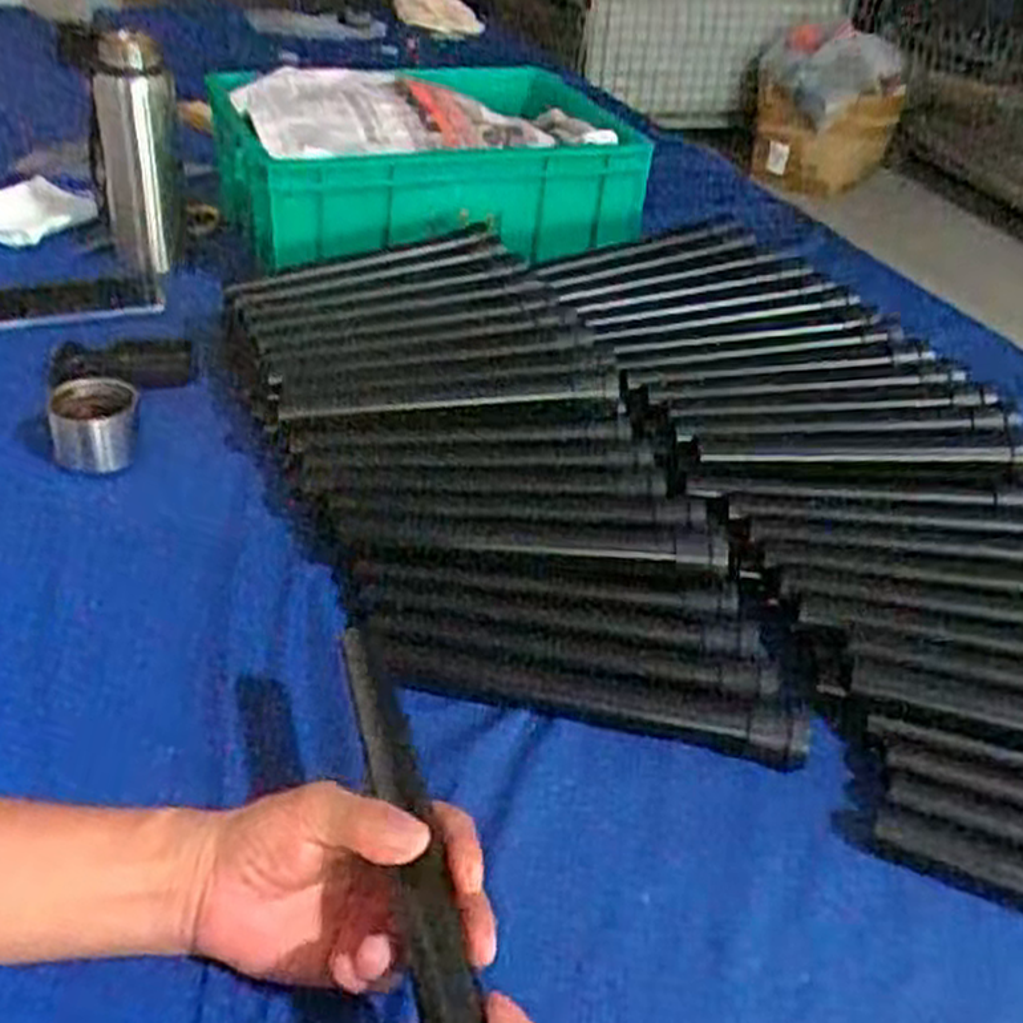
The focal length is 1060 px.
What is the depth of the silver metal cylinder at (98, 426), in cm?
76.5
